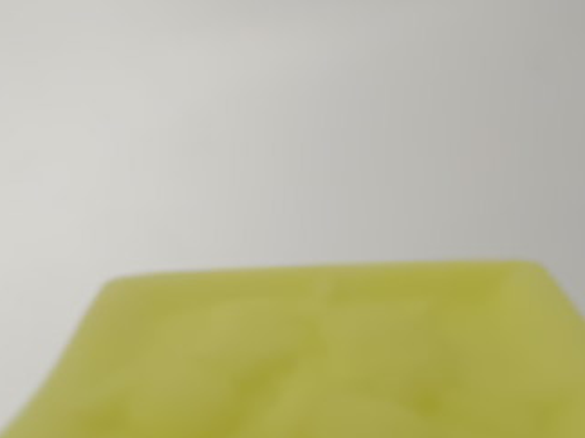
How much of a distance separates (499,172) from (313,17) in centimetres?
9.4

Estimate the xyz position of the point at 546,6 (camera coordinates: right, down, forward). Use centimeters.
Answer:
(9.4, -7.9, 34.1)

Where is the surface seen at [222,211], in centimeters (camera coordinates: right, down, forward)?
(-2.8, -0.3, 36.7)

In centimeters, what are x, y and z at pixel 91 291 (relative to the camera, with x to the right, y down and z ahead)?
(-8.2, 3.0, 37.9)

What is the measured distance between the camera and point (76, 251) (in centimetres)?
37.5

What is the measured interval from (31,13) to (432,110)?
155 millimetres

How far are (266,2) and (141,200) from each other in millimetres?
92

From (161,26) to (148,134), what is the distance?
41 mm

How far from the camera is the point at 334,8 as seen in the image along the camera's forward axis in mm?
345

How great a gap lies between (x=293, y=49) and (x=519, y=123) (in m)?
0.091

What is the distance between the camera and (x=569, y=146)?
0.353m

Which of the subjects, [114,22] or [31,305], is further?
[31,305]

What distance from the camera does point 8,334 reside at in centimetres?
38.7

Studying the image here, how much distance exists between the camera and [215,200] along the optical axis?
366 mm

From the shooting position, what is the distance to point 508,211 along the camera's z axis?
360 mm

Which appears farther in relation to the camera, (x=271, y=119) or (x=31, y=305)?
(x=31, y=305)

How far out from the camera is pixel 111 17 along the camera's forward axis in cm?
35.1

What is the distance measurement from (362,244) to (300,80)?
70mm

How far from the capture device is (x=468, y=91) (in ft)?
1.148

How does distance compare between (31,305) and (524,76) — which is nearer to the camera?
(524,76)

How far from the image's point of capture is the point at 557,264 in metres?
0.364
